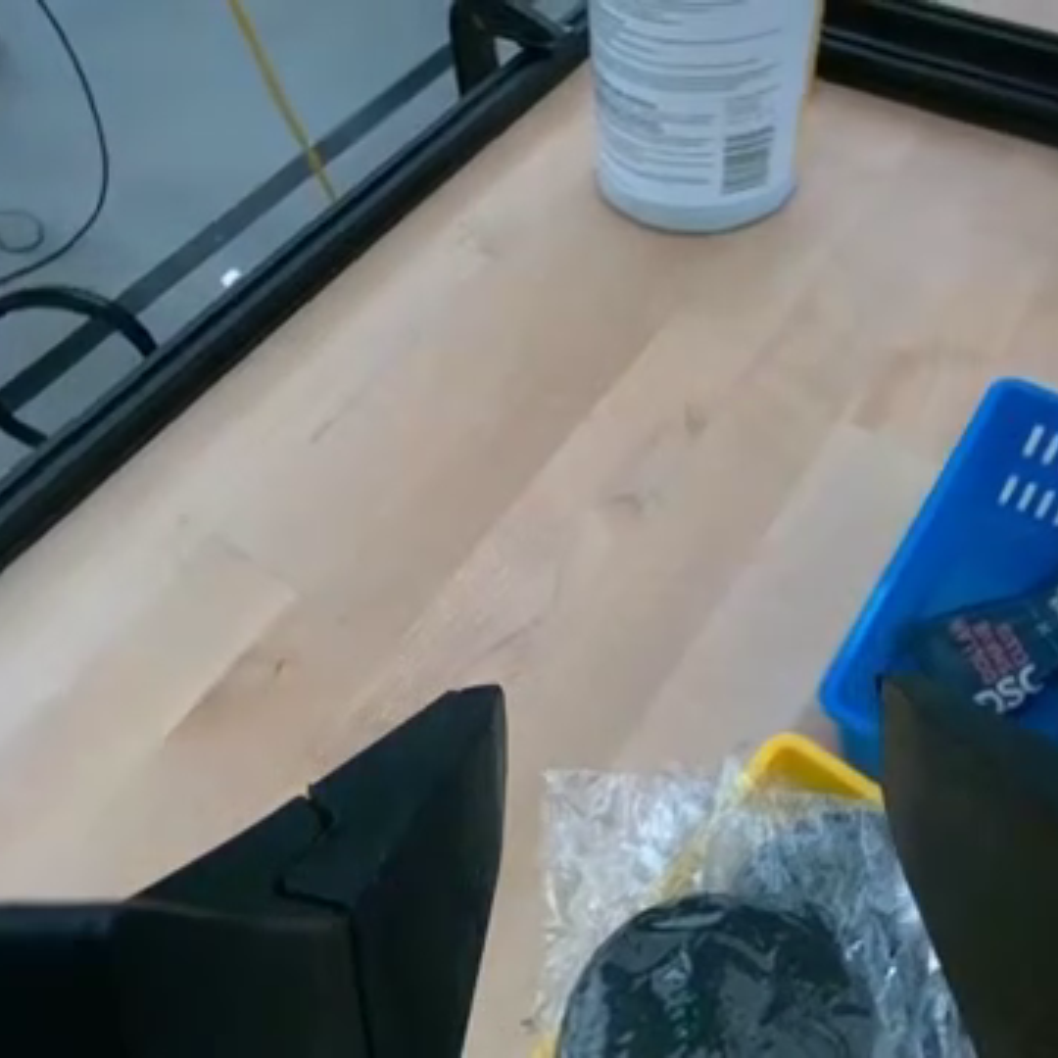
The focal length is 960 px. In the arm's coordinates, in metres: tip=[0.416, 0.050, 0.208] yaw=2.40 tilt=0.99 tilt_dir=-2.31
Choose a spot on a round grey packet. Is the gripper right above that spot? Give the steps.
Round grey packet: at (724, 956)
Where the gripper would land: (648, 969)
Gap right in the picture ≈ 0.017 m
Gap up in the picture ≈ 0.002 m
Picture right, in the arm's axes = (cos(yaw), sin(yaw)) = (cos(2.40), sin(2.40)) = (-0.737, 0.675)
Picture up, in the arm's axes = (-sin(yaw), cos(yaw)) = (-0.675, -0.737)
Move = gap right × picture right + gap up × picture up = 0.017 × (-0.737, 0.675) + 0.002 × (-0.675, -0.737) = (-0.014, 0.010) m
New position = tip + move = (0.416, 0.050) + (-0.014, 0.010) = (0.402, 0.060) m
Length of the move = √((-0.014)² + 0.010²) = 0.017 m
Lined up (within 0.02 m)? 0.017 < 0.02, so yes
